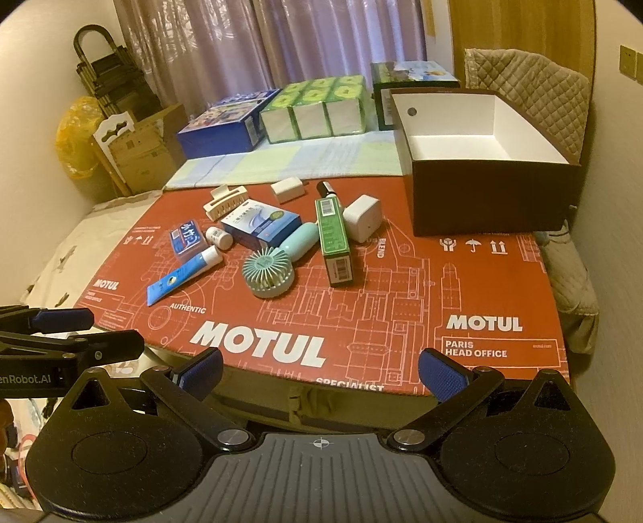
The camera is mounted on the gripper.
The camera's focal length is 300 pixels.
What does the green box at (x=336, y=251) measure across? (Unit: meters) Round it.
0.03 meters
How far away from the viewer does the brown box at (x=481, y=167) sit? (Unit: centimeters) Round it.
30 centimeters
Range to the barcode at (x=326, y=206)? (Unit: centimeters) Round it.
39 centimeters
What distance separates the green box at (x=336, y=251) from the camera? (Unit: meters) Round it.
0.33 meters
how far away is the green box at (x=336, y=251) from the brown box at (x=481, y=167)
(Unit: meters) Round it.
0.20 meters
